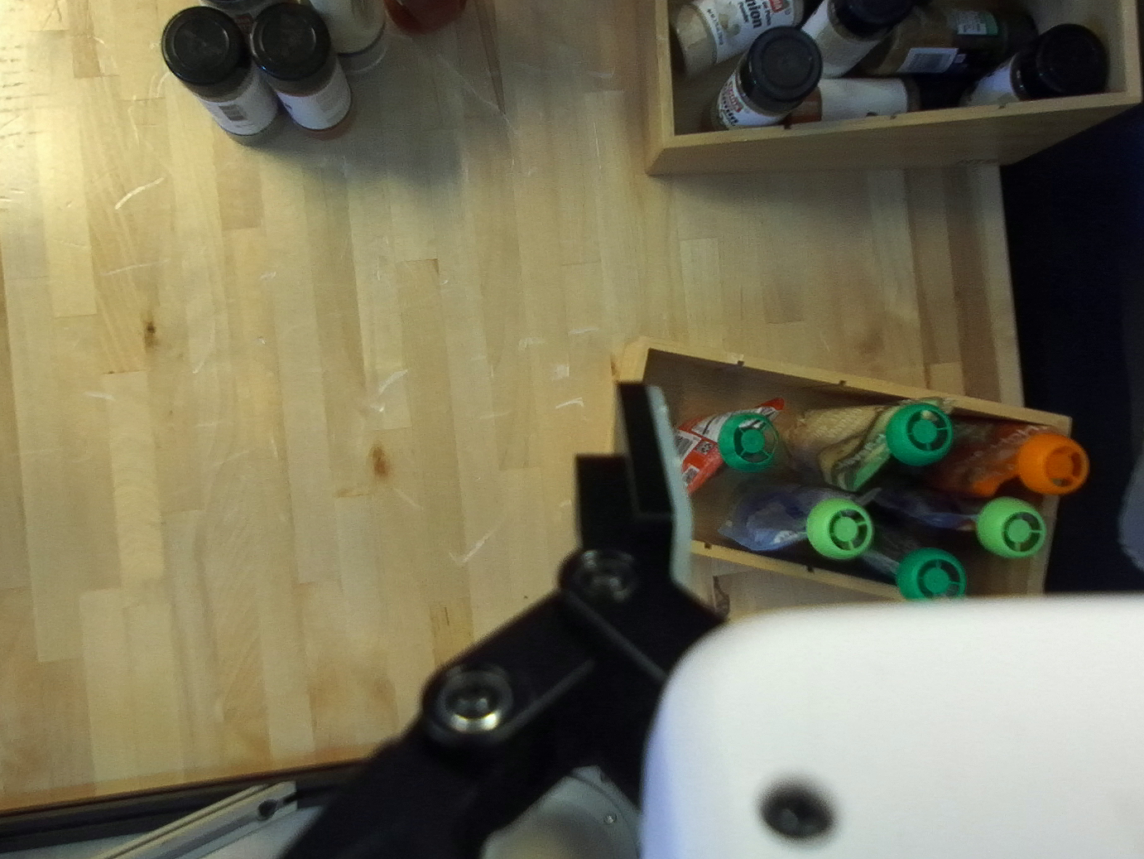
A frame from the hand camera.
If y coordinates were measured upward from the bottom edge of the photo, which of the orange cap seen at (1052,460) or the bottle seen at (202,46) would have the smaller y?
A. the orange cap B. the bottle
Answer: A
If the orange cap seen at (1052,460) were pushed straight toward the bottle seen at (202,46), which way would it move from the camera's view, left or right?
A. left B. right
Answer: A
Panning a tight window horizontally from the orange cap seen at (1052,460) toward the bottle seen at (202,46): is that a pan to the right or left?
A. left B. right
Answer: A
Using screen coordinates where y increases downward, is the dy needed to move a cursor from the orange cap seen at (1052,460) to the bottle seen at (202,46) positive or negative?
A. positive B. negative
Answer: B
